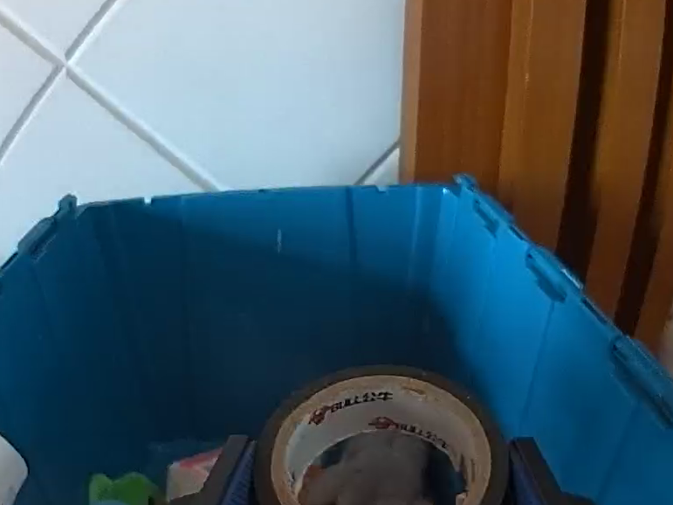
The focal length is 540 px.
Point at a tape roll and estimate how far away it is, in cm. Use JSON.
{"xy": [351, 402], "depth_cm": 12.8}
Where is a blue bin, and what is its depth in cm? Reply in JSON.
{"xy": [133, 327], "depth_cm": 51.6}
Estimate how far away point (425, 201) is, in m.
0.515
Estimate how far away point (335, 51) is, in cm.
63.2
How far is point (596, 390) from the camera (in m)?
0.268
